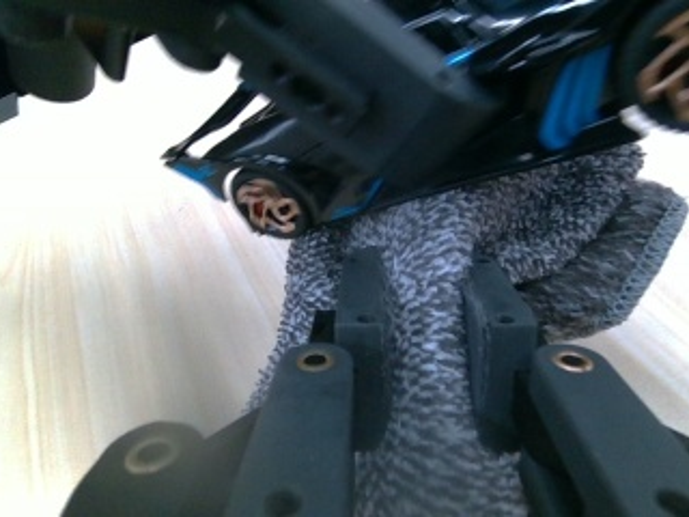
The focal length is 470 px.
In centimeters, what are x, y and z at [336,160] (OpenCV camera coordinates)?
(-0.1, -2.1, 10.1)

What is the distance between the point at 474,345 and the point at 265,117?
0.216ft

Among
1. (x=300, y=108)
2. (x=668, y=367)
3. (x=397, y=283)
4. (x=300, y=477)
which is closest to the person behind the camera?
(x=300, y=477)

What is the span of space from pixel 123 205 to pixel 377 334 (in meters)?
0.25

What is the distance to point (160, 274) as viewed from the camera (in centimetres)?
23.6

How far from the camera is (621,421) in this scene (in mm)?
56

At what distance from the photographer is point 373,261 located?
0.317 ft

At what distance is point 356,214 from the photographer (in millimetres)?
107

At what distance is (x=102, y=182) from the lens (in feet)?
0.99

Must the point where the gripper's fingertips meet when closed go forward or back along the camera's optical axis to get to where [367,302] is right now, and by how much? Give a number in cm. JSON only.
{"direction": "back", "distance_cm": 2.9}

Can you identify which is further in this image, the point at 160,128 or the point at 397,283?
the point at 160,128

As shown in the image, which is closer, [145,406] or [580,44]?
[580,44]

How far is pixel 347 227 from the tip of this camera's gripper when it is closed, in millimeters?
22

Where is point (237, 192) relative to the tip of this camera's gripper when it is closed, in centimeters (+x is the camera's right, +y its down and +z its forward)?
(-4.1, -2.4, 0.1)

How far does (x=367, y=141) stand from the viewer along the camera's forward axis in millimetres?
77

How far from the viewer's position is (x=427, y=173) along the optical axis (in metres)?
0.08

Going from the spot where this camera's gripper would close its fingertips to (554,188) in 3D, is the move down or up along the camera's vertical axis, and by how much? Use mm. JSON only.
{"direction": "up", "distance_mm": 25}

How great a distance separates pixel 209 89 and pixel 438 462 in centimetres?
32.5

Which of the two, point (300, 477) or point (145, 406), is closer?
point (300, 477)

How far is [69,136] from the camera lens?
13.84 inches

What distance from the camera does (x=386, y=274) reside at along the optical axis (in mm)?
96

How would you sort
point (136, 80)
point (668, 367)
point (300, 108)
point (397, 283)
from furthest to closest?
point (136, 80) → point (668, 367) → point (397, 283) → point (300, 108)

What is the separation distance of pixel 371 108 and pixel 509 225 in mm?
51

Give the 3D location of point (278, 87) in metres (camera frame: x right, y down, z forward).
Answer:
(-0.010, -0.026, 0.072)

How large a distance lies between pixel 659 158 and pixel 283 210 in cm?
17.9

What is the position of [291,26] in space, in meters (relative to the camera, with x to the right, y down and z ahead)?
(-0.007, -0.033, 0.067)
